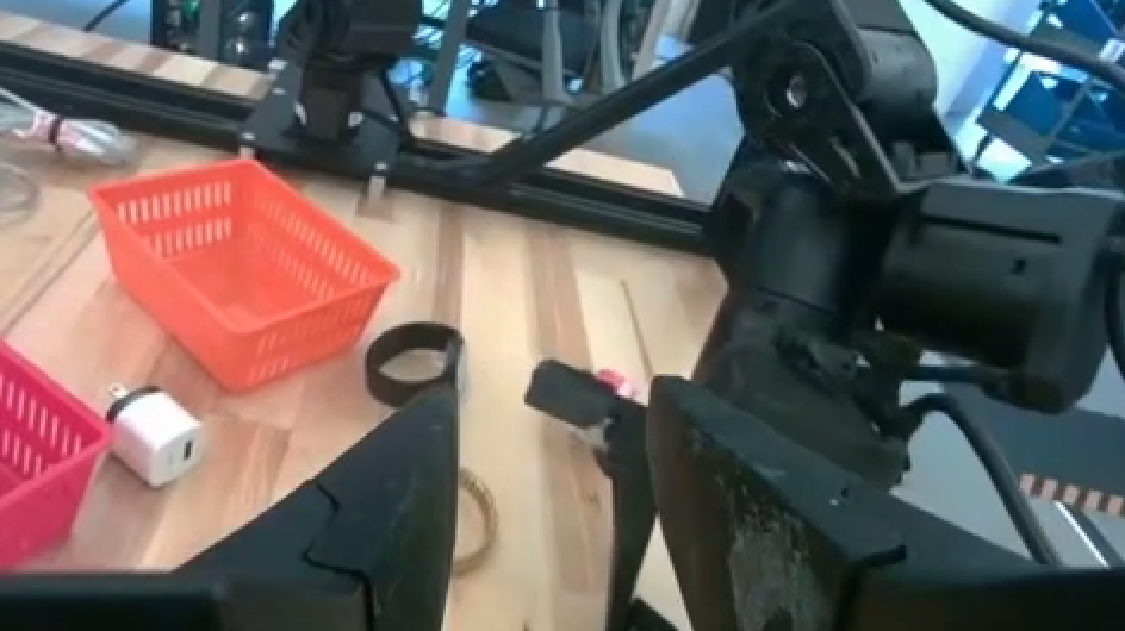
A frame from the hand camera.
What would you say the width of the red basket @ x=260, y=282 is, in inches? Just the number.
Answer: 6.1
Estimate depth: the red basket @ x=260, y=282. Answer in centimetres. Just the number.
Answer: 49.6
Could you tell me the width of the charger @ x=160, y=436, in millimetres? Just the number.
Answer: 34
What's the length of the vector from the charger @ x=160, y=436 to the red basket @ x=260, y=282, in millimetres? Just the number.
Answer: 172
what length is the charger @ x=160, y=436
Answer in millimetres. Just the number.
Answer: 47
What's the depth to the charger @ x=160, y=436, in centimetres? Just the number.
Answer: 33.8
